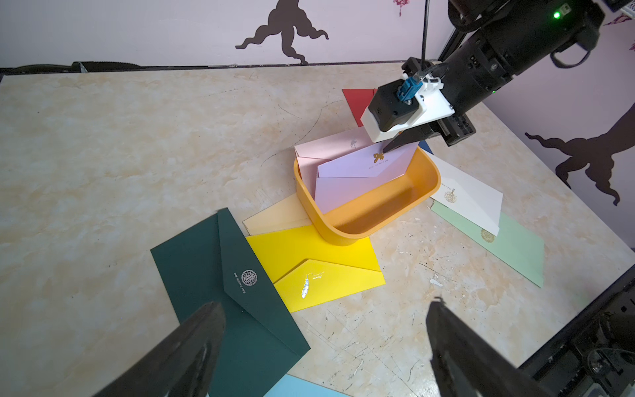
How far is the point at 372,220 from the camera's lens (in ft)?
1.277

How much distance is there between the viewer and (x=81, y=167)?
336 millimetres

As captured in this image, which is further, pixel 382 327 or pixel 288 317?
pixel 382 327

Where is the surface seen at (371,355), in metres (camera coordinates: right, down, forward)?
(0.066, 0.201, 0.289)

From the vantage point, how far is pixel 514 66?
0.205 m

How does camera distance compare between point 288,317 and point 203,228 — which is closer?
point 288,317

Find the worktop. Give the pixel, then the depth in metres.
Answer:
(103, 138), 0.368 metres

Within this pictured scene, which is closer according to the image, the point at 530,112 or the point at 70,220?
the point at 70,220

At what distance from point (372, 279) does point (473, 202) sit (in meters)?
0.275

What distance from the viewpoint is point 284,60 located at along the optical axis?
61.3 centimetres

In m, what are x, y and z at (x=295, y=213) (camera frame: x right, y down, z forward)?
(-0.041, 0.035, 0.370)

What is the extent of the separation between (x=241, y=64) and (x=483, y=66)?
543 mm

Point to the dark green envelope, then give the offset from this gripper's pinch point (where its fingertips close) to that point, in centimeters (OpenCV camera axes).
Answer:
(206, 274), offset (-15.2, 5.5, 20.2)

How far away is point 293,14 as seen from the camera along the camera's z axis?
54.9 cm

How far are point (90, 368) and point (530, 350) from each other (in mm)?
567

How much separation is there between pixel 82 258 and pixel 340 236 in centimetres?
32.6

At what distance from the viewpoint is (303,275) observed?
31.8 centimetres

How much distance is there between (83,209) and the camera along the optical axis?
30.7 cm

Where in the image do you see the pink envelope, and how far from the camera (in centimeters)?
(326, 148), 35.3 centimeters

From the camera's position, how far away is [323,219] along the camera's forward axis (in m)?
0.301

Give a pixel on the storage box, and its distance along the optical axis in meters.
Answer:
[377, 212], 0.399 meters
